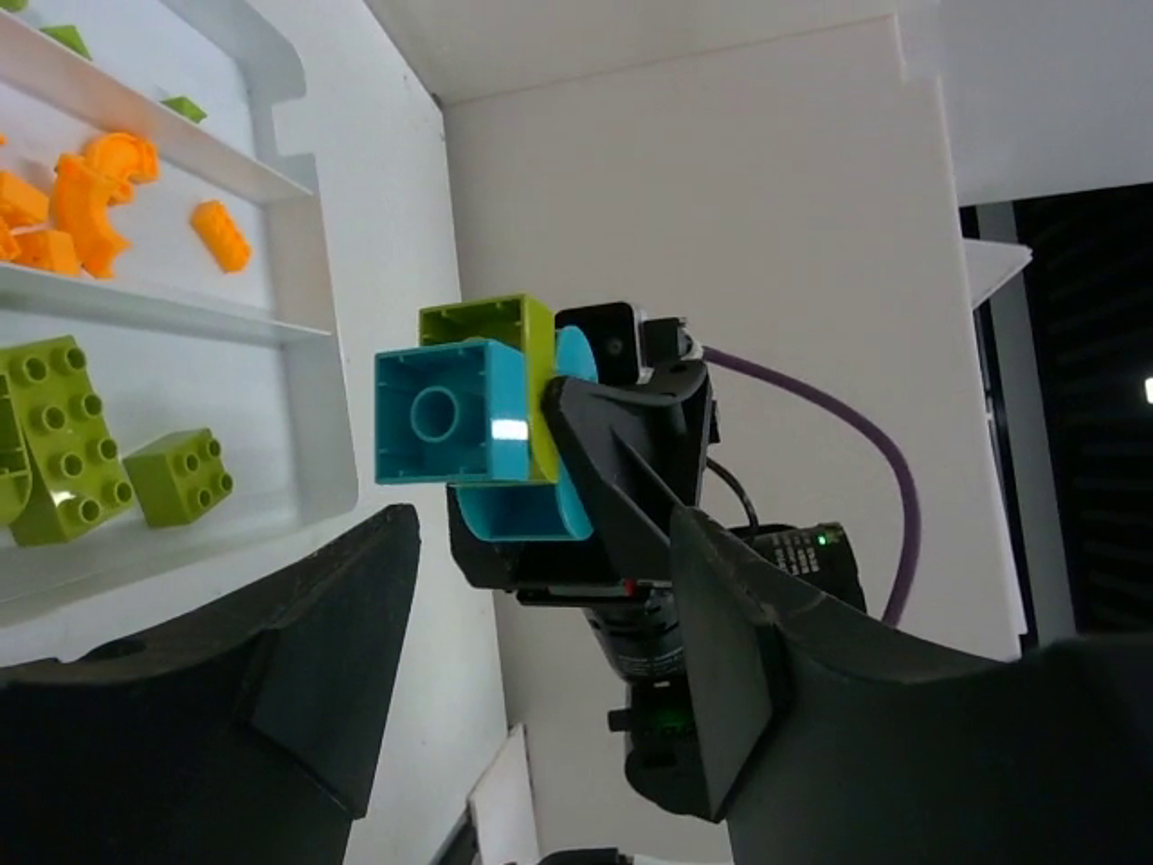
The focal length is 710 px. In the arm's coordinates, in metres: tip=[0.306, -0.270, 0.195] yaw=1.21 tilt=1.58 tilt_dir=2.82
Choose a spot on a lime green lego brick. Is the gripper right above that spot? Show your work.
Lime green lego brick: pixel (81, 491)
Going straight down, the gripper lands: left of the image
Gap right in the image: about 0.026 m
Gap up in the image: about 0.056 m
Image right, in the arm's axes = (cos(yaw), sin(yaw)) = (cos(1.21), sin(1.21)) = (0.353, 0.936)
Image up, in the arm's axes = (-sin(yaw), cos(yaw)) = (-0.936, 0.353)
Move = gap right * image right + gap up * image up = 0.026 * (0.353, 0.936) + 0.056 * (-0.936, 0.353) = (-0.043, 0.044) m
New position = tip + move = (0.306, -0.270) + (-0.043, 0.044) = (0.263, -0.226) m
Length of the move = sqrt((-0.043)^2 + 0.044^2) = 0.062 m
Lined up (within 0.02 m)? 0.062 >= 0.02, so no
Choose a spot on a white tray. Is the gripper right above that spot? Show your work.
White tray: pixel (193, 346)
Going straight down, the gripper lands: left of the image
Gap right in the image: about 0.052 m
Gap up in the image: about 0.162 m
Image right, in the arm's axes = (cos(yaw), sin(yaw)) = (cos(1.21), sin(1.21)) = (0.353, 0.936)
Image up, in the arm's axes = (-sin(yaw), cos(yaw)) = (-0.936, 0.353)
Move = gap right * image right + gap up * image up = 0.052 * (0.353, 0.936) + 0.162 * (-0.936, 0.353) = (-0.133, 0.106) m
New position = tip + move = (0.306, -0.270) + (-0.133, 0.106) = (0.173, -0.164) m
Length of the move = sqrt((-0.133)^2 + 0.106^2) = 0.170 m
Lined up (within 0.02 m)? 0.170 >= 0.02, so no
